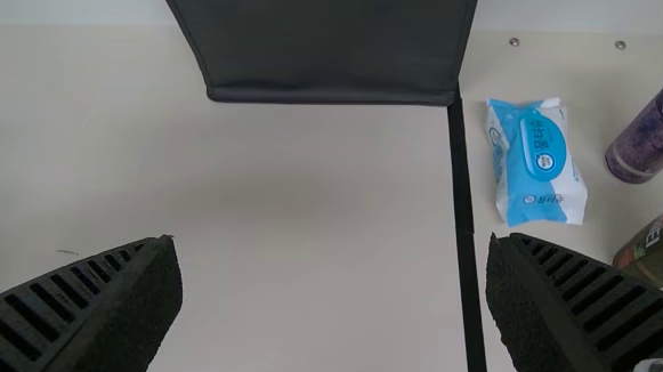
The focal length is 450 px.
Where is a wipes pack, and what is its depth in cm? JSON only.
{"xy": [535, 163], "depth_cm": 44.3}
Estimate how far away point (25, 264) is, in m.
0.453
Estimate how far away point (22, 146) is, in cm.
51.1
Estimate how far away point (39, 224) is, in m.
0.471
